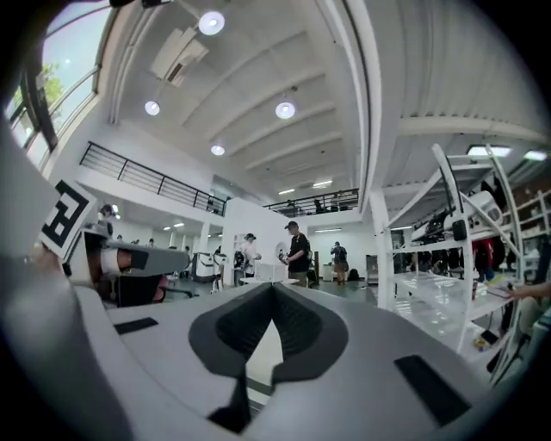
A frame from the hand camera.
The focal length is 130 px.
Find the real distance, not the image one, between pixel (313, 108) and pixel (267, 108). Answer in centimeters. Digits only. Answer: 169
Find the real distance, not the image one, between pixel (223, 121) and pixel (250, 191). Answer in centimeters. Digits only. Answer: 387
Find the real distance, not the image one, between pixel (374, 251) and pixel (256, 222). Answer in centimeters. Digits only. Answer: 468
